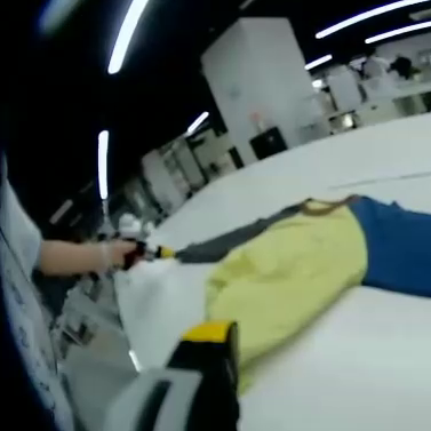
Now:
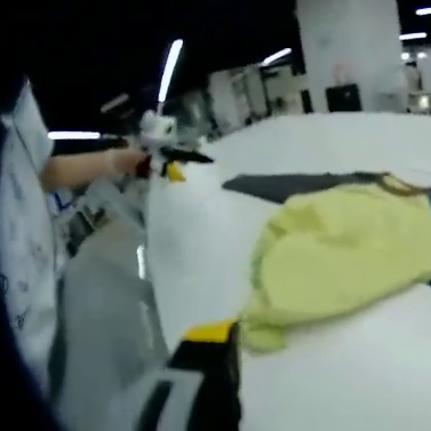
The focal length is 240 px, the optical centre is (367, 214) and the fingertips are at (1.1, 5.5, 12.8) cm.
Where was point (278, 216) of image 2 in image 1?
[217, 272]
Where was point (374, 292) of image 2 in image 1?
[312, 310]
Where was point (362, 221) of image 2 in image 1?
[292, 250]
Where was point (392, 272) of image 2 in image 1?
[325, 286]
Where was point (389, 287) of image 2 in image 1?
[325, 300]
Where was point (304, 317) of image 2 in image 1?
[256, 352]
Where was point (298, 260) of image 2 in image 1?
[239, 304]
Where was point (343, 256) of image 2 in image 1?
[278, 288]
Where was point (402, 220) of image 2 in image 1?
[327, 236]
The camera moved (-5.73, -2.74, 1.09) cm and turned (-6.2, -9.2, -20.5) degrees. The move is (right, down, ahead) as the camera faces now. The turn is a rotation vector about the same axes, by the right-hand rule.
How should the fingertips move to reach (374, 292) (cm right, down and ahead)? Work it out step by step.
Match in image 1: (312, 310)
Lens distortion: too large to triangulate
Depth ≈ 25.2 cm
Right of the camera ≈ 0.8 cm
Down from the camera ≈ 8.4 cm
Offset = (right, down, depth) - fingertips = (0.8, 8.4, 25.2) - (1.1, 5.5, 12.8) = (-0.3, 2.9, 12.4) cm
Between the fingers? no
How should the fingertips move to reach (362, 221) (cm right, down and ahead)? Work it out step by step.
Match in image 1: (292, 250)
Lens distortion: too large to triangulate
Depth ≈ 37.7 cm
Right of the camera = (x - centre x) × depth / focal length = (362 - 367) × 37.7 / 240 = -0.8 cm
Down from the camera = (y - centre y) × depth / focal length = (221 - 214) × 37.7 / 240 = 1.1 cm
Offset = (right, down, depth) - fingertips = (-0.8, 1.1, 37.7) - (1.1, 5.5, 12.8) = (-1.9, -4.4, 24.9) cm
Between the fingers? no
